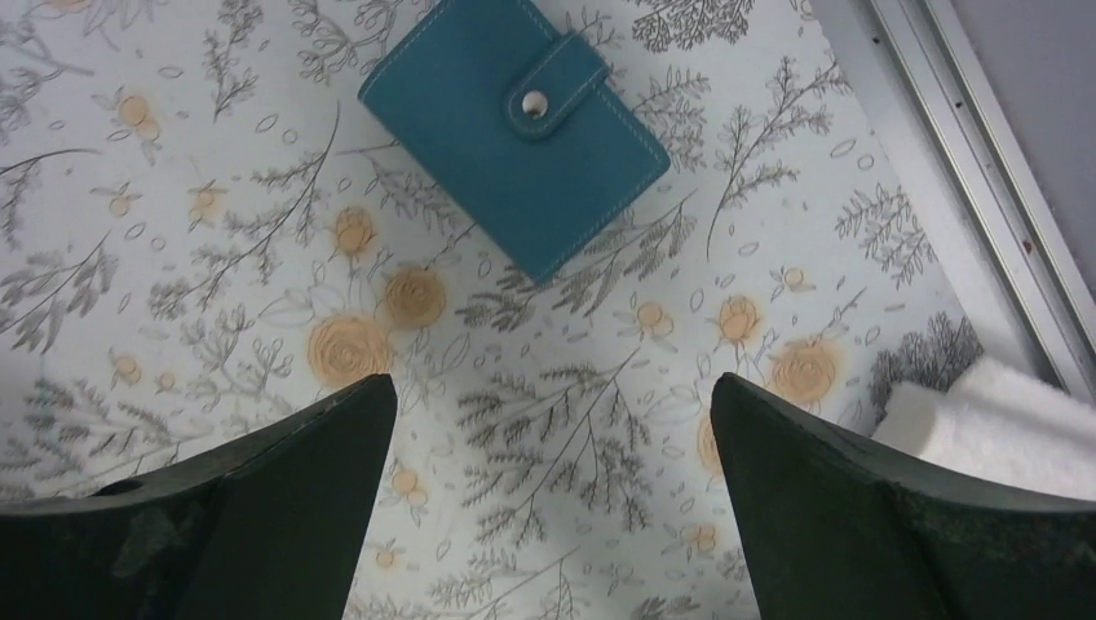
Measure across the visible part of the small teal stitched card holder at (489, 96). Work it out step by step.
Actual size ≈ 7.6 cm
Edges: (446, 189), (591, 49)
Apparent size = √((591 - 446)² + (189 - 49)²) = 202 px
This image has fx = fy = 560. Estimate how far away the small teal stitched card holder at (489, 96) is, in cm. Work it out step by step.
Depth = focal length · actual size / apparent size = 560 · 7.6 / 202 = 21.1 cm
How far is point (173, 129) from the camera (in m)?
0.240
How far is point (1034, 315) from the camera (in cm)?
23.9
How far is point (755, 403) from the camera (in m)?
0.118
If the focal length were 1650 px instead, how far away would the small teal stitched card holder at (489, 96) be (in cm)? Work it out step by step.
Depth = focal length · actual size / apparent size = 1650 · 7.6 / 202 = 62.1 cm
